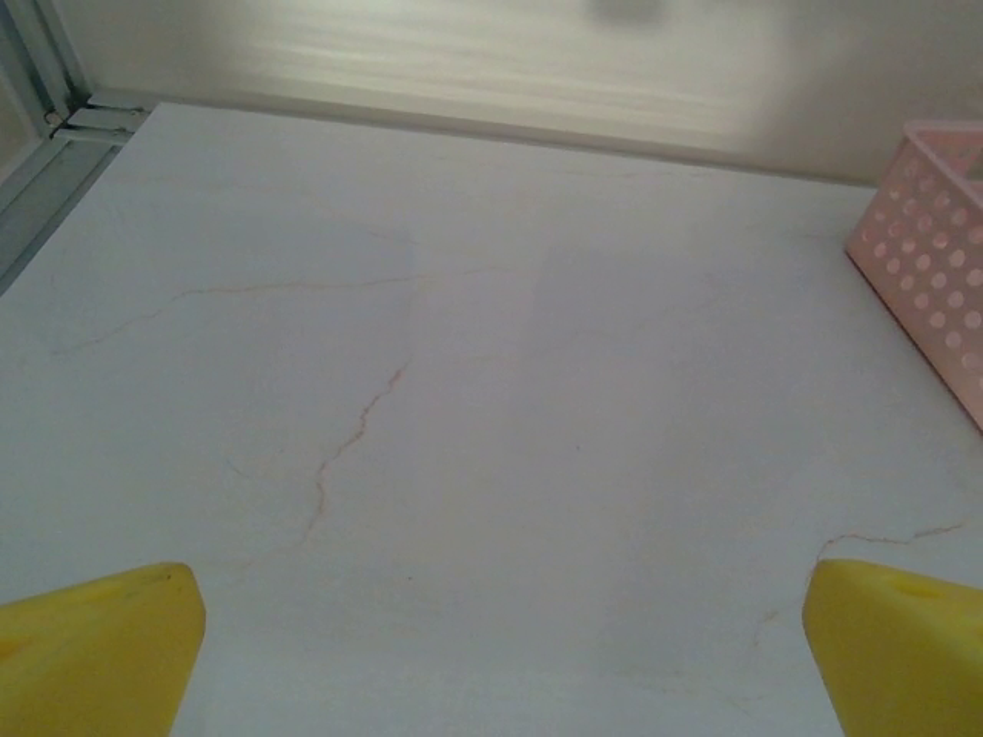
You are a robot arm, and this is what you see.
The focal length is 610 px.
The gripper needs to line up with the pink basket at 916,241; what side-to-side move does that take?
right: 9.3 in
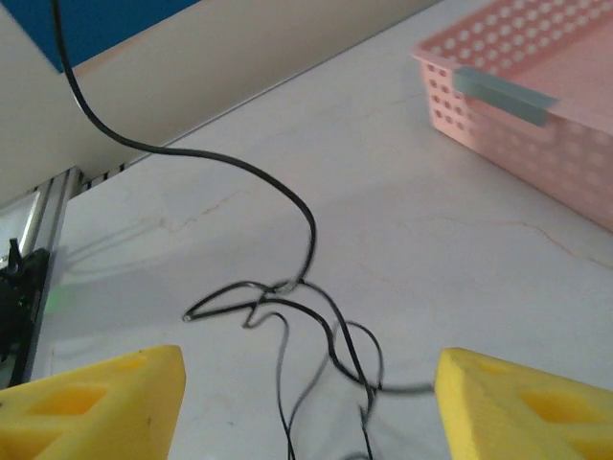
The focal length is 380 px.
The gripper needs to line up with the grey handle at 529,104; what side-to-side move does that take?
right: 5.1 in
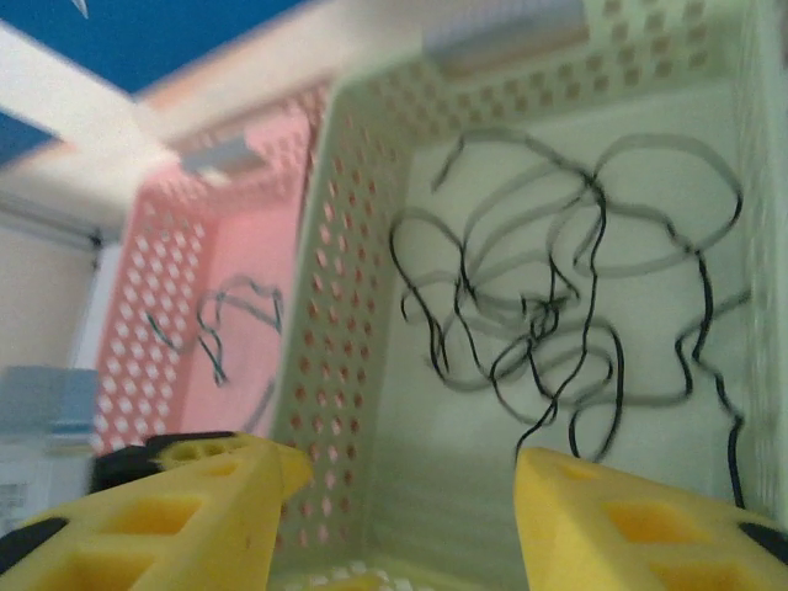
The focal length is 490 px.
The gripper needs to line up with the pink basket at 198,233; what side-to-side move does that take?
left: 7.2 in
